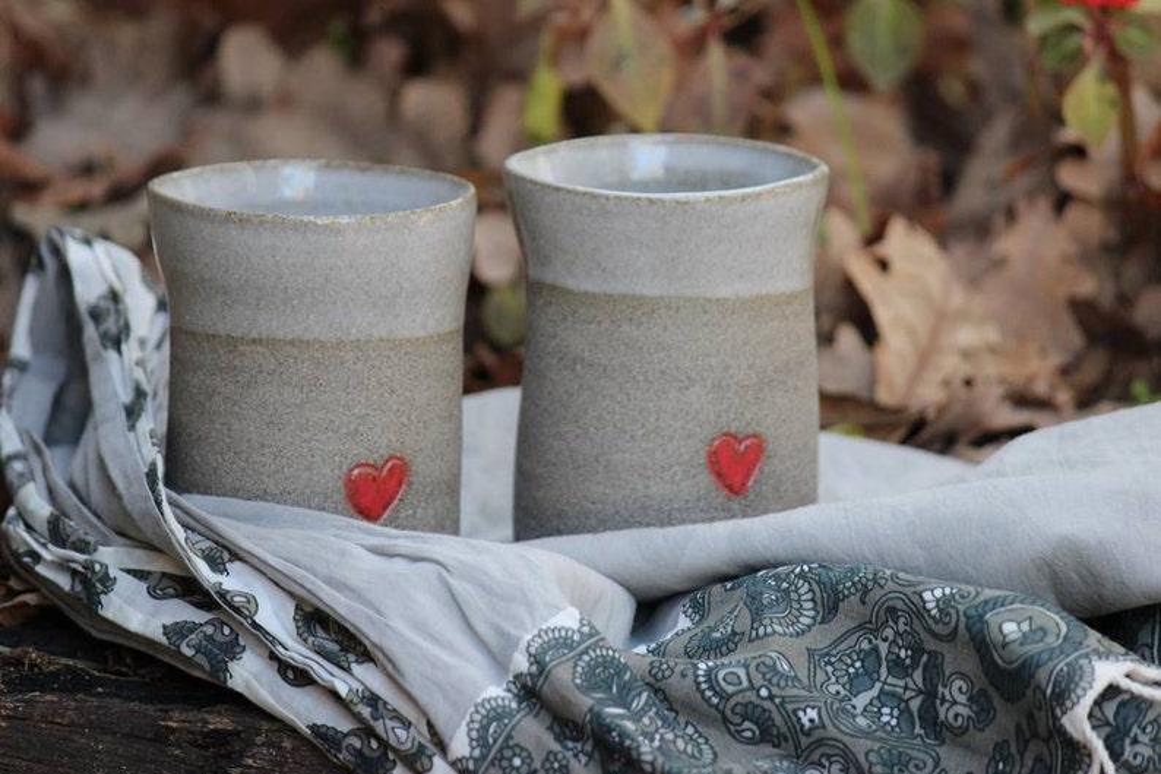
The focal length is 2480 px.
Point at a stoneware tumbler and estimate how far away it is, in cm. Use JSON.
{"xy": [664, 331], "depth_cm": 64.7}
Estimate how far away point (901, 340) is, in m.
0.88
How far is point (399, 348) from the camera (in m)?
0.64
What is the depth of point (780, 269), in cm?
65.7
